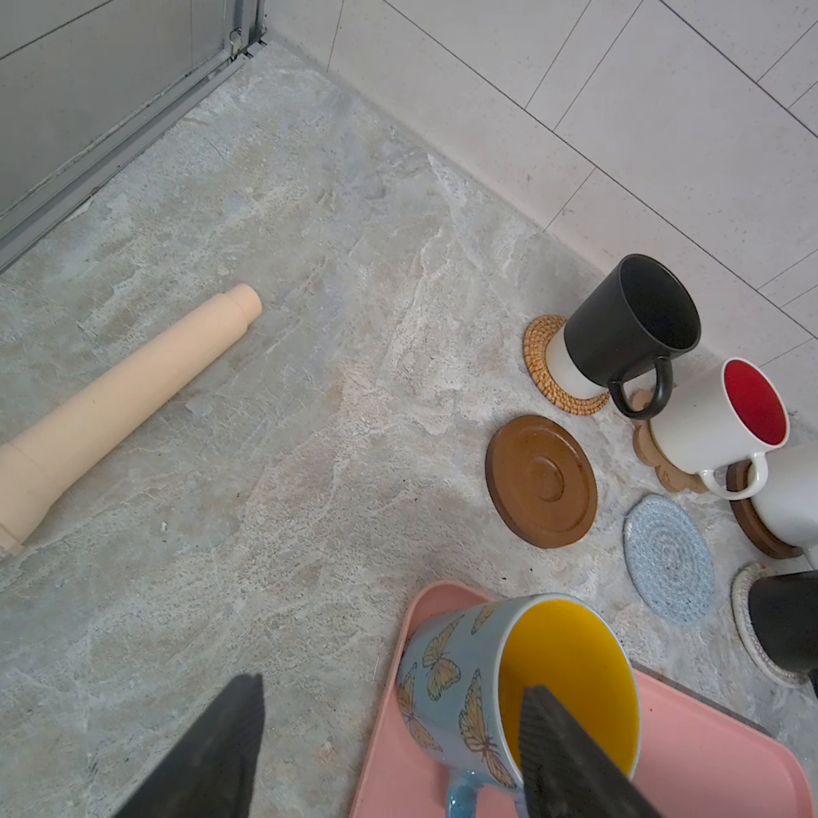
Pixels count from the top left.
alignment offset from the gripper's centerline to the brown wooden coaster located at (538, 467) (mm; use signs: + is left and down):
-133, 117
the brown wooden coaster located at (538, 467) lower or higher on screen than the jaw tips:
higher
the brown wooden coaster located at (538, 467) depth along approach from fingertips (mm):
284
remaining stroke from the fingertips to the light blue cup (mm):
90
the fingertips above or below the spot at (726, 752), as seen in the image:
above
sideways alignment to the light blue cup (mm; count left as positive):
-44
